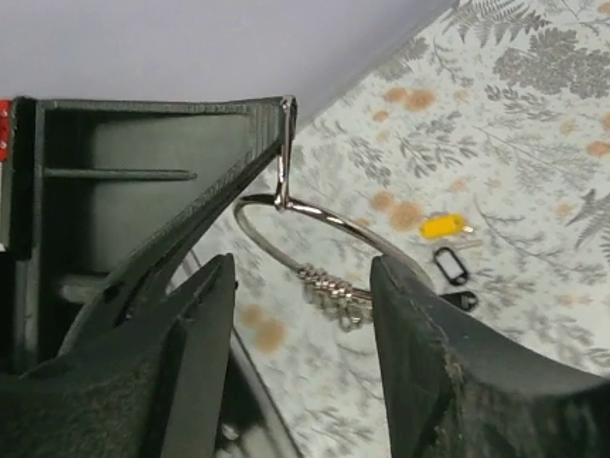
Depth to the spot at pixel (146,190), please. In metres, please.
Depth: 0.184 metres.
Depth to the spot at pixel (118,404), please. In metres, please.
Depth: 0.063 metres.
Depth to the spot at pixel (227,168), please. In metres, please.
Depth: 0.177 metres.
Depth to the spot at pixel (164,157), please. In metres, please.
Depth: 0.182 metres.
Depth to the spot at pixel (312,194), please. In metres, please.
Depth: 0.709 metres.
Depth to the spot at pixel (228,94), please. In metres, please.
Depth: 0.786 metres.
